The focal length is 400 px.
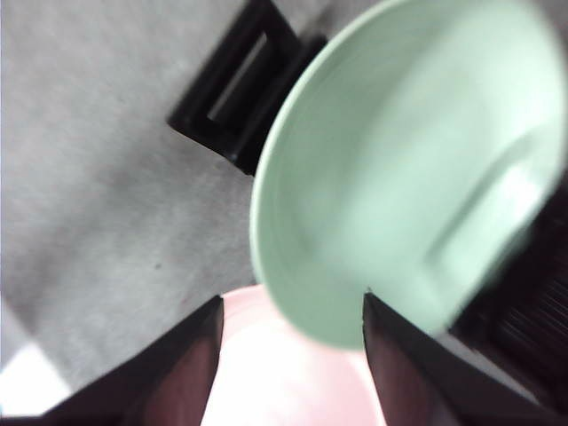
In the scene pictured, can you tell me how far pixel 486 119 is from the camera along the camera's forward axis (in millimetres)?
228

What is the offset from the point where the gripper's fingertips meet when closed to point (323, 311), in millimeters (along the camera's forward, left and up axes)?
(97, -17, -26)

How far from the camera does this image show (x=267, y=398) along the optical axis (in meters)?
0.318

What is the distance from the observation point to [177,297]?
1.195 feet

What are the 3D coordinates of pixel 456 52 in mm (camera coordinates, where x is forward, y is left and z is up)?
(206, -85, 81)

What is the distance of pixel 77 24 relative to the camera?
0.463 m

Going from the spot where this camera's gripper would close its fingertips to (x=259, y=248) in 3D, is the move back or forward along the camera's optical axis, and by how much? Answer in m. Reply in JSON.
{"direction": "forward", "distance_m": 0.055}

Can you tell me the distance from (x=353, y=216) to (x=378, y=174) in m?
0.028

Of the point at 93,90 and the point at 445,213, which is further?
the point at 93,90

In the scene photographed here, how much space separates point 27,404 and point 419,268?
0.417m

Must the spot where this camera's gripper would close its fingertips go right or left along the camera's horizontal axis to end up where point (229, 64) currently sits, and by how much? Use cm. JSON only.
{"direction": "left", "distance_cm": 4.6}

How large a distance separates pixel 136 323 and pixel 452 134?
0.315m

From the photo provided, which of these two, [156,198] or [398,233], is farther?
[156,198]

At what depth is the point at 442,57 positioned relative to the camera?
0.206m

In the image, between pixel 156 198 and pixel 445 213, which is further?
pixel 156 198

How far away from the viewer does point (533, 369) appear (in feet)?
0.793

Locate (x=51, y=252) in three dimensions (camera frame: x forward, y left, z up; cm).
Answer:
(42.5, 25.3, -4.3)

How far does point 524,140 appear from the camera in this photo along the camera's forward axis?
23.2 cm

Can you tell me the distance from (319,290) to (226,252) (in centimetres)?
15.1

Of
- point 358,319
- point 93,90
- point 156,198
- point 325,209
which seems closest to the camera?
point 325,209

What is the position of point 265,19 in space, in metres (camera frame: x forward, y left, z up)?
(0.297, 0.019, 0.143)

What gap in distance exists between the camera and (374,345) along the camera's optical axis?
0.106 m

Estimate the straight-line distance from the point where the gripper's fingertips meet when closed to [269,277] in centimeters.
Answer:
6.5

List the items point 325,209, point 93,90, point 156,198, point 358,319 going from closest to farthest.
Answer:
point 325,209 → point 358,319 → point 156,198 → point 93,90

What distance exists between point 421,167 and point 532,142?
0.064m

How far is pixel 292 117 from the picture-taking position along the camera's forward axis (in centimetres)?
16.7

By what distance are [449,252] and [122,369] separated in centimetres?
21.9
